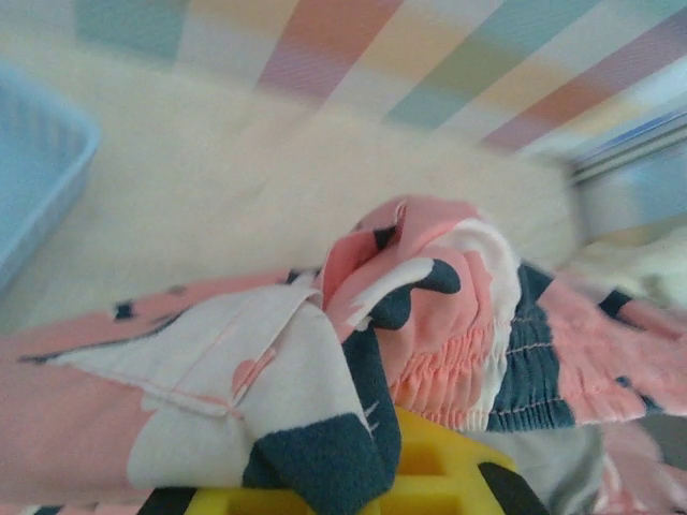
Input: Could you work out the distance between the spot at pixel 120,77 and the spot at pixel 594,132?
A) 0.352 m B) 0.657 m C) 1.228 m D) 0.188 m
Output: B)
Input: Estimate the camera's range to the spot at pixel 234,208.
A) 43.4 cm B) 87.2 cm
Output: A)
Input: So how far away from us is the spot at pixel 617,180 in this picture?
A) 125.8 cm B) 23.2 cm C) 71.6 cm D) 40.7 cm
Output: C)
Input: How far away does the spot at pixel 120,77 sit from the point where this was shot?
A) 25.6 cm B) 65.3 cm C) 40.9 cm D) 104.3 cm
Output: C)
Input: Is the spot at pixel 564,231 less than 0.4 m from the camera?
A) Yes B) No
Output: B)
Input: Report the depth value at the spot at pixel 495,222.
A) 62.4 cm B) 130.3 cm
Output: A)
